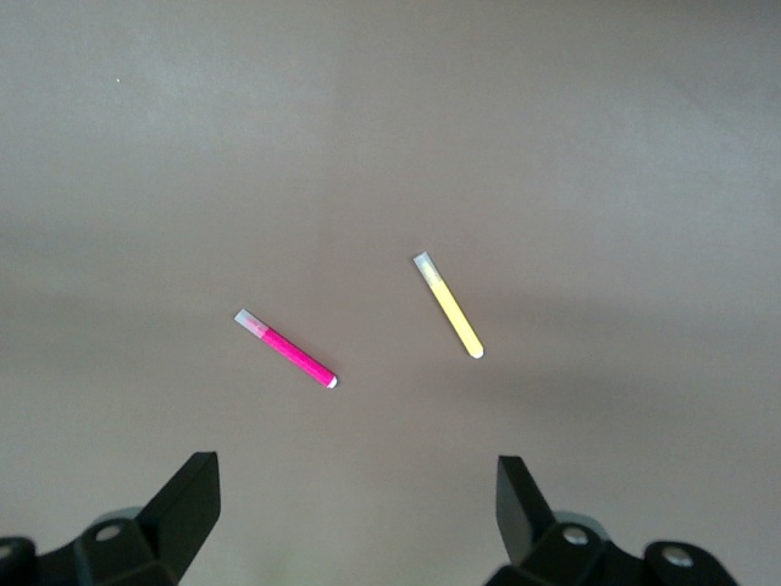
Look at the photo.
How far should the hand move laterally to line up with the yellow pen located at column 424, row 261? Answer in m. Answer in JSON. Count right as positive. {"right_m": 0.046}
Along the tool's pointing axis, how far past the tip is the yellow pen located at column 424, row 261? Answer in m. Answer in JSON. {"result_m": 0.339}
